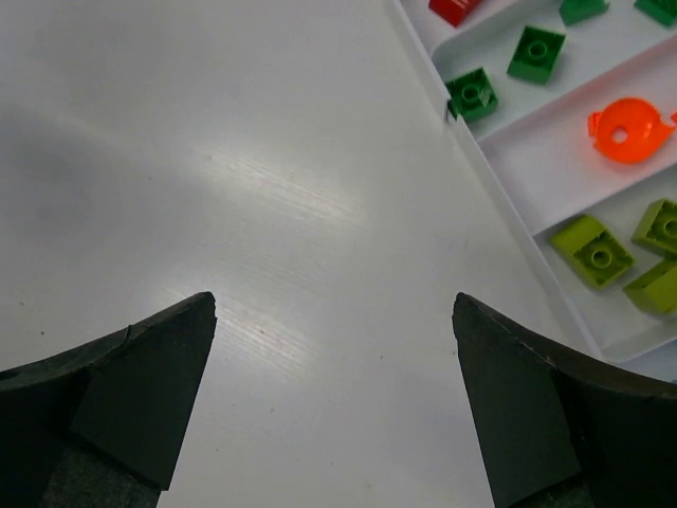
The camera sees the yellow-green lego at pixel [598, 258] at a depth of 30 cm.
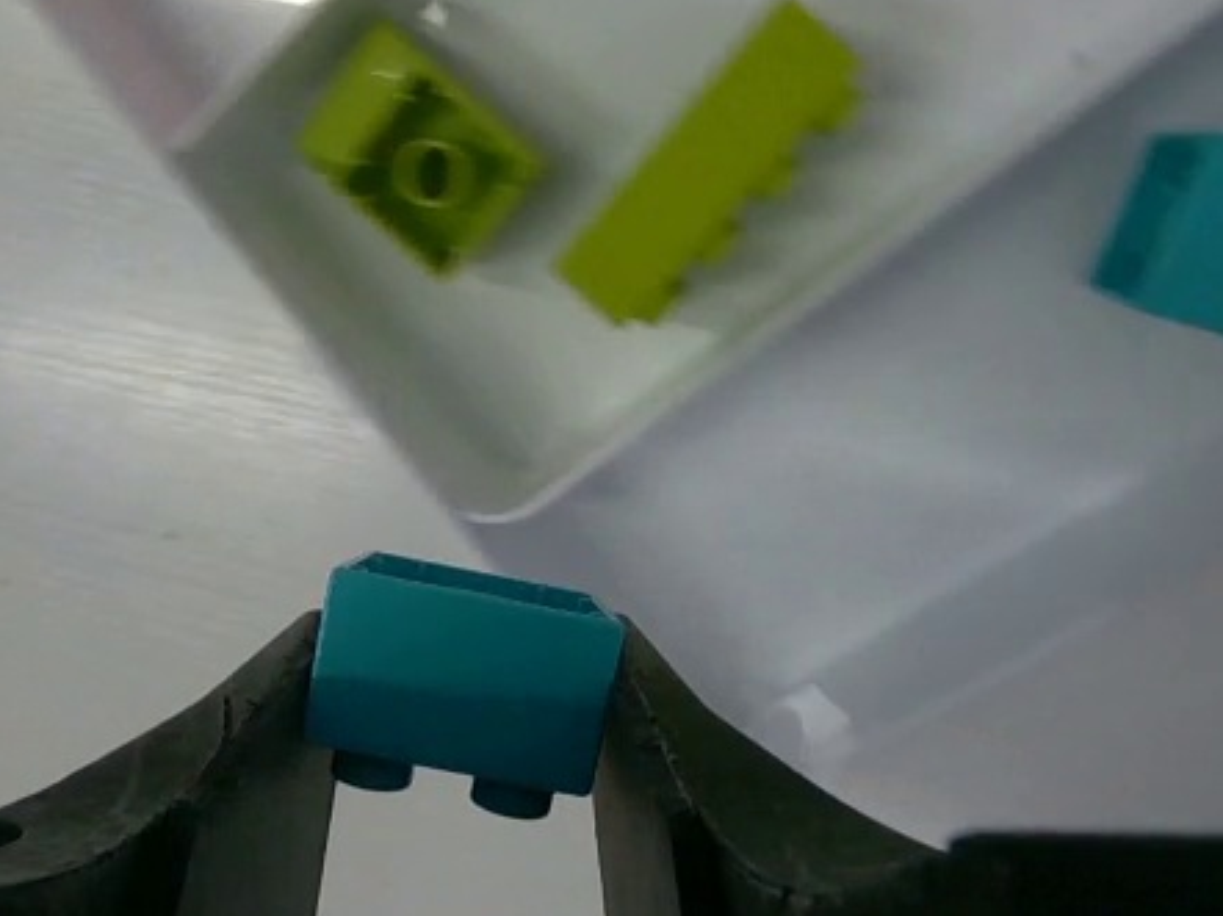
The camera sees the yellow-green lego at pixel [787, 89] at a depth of 19 cm.
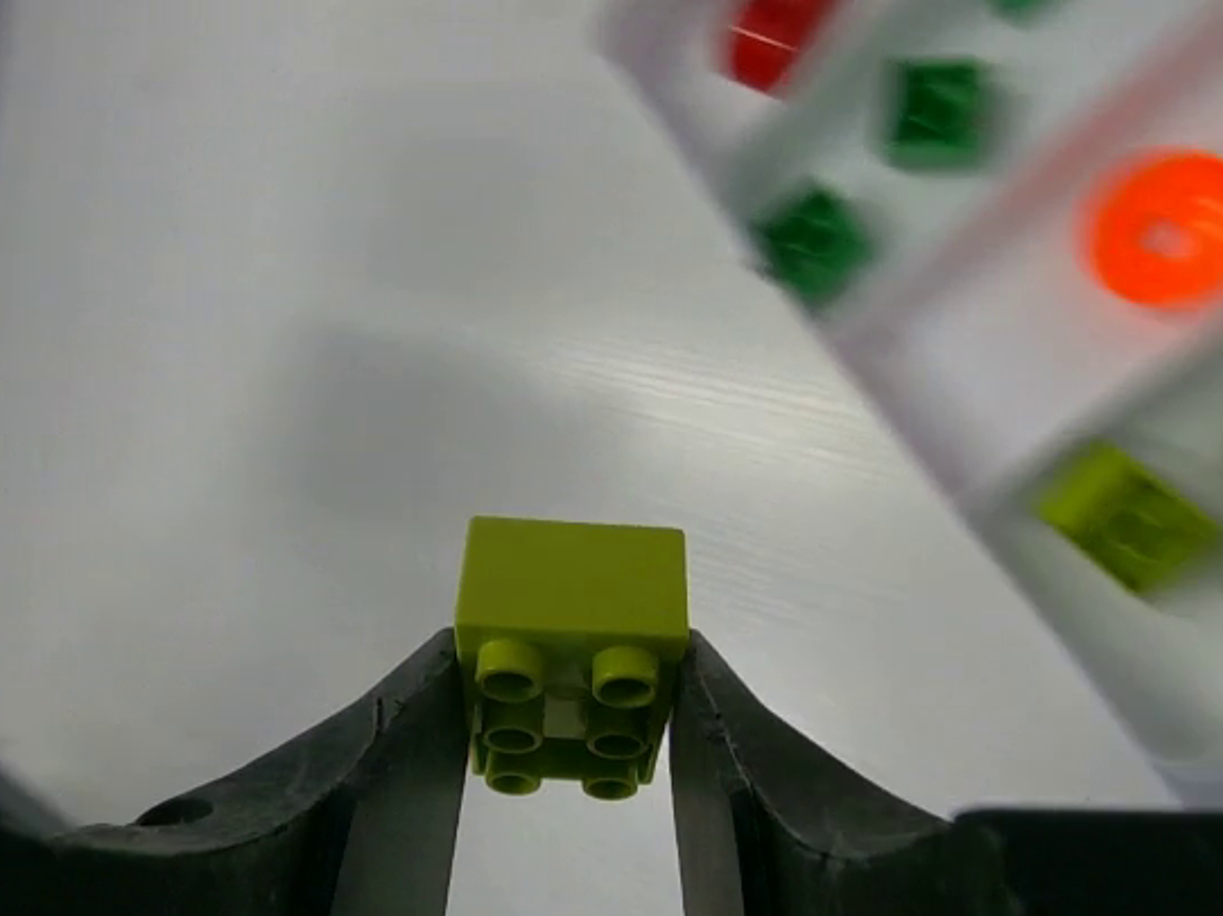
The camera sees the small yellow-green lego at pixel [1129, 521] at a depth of 27 cm.
